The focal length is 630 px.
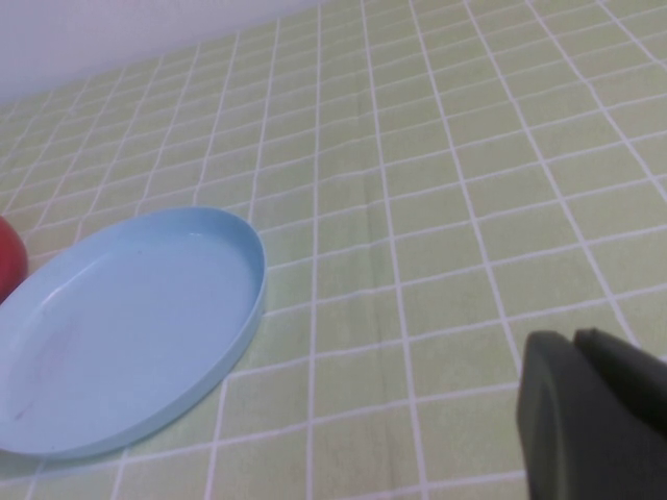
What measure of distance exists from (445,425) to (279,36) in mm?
538

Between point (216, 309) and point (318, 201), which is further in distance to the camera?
point (318, 201)

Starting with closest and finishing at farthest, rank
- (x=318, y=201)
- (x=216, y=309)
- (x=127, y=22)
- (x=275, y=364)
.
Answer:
(x=275, y=364) < (x=216, y=309) < (x=318, y=201) < (x=127, y=22)

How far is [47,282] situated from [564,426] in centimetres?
41.3

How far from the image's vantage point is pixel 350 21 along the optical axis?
660mm

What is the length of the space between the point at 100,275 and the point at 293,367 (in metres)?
0.18

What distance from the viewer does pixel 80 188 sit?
0.57m

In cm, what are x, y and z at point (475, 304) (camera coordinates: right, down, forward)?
(7.3, 2.1, 31.9)

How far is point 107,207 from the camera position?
0.52 meters

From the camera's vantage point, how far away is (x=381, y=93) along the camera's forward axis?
51.6 cm

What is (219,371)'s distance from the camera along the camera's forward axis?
0.32 metres

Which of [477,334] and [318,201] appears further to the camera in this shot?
[318,201]

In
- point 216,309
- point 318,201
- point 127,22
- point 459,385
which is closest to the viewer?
point 459,385

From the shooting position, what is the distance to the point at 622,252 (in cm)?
31.8

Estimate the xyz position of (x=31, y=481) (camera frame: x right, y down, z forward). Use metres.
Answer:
(-0.150, 0.109, 0.318)

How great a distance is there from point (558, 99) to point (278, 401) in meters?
0.28

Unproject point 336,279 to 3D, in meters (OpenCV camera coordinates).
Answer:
(0.003, 0.009, 0.362)

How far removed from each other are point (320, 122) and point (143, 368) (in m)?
0.25

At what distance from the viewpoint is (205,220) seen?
1.398 feet

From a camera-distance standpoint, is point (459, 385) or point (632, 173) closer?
point (459, 385)

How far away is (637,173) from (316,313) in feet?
0.64

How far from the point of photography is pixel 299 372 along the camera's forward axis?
1.044 ft

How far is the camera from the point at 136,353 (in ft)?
1.20
